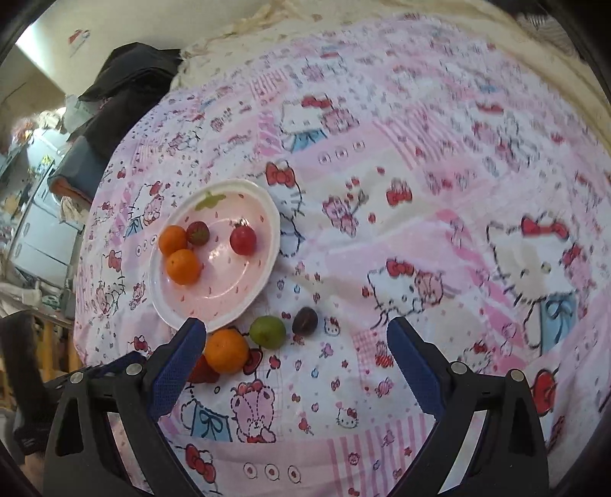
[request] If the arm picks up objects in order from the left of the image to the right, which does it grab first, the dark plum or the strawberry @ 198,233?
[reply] the strawberry
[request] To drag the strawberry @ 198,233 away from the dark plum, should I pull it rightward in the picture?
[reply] no
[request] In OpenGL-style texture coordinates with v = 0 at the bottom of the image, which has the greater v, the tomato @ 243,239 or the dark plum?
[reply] the tomato
